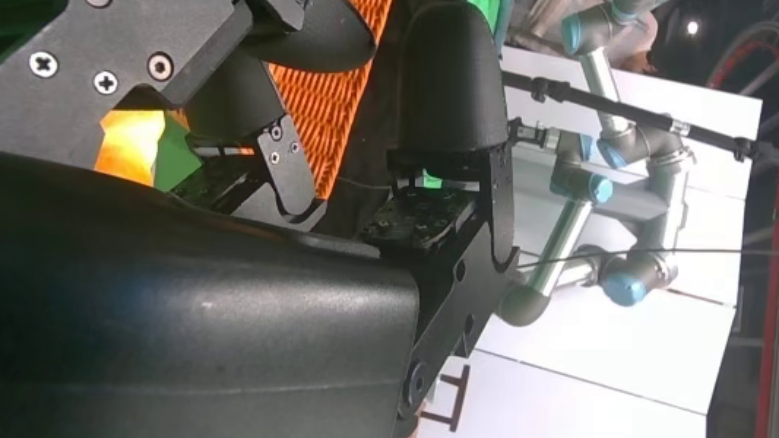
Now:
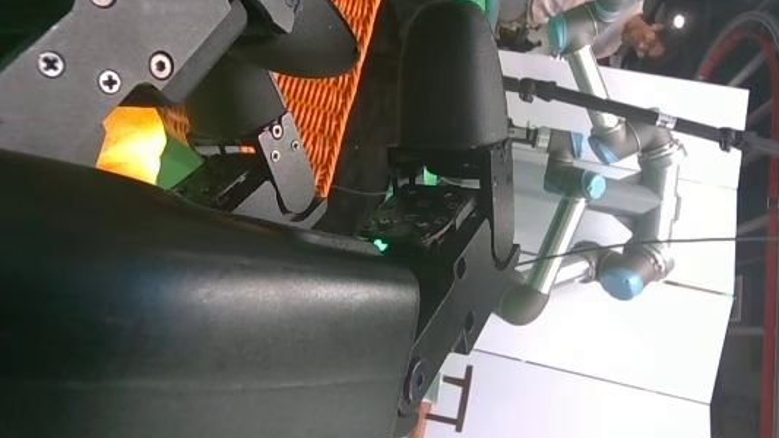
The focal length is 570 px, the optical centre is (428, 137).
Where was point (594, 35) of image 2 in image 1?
[608, 37]
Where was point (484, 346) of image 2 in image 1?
[481, 345]
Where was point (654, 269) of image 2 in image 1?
[657, 276]
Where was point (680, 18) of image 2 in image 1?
[694, 24]
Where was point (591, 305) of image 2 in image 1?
[592, 309]
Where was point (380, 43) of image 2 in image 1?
[393, 34]
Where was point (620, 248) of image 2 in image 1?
[624, 255]
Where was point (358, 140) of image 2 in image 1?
[366, 132]
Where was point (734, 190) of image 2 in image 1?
[742, 200]
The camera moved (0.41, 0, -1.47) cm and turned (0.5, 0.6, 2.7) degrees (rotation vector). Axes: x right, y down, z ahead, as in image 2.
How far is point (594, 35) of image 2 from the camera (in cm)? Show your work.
Same point in image 1: (608, 37)
Lens distortion: small
Corrected for the turn = (608, 37) rotated by (-0.5, -0.6, -2.7) degrees = (596, 34)
Shift in x = 596 - 594 = 2 px, too small to triangulate
Estimated depth ~ 164.5 cm
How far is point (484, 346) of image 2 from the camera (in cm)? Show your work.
Same point in image 1: (481, 345)
Lens distortion: small
Corrected for the turn = (481, 345) rotated by (-0.5, -0.6, -2.7) degrees = (485, 348)
Shift in y = 348 - 346 = 2 px, too small to triangulate
Estimated depth ~ 192.2 cm
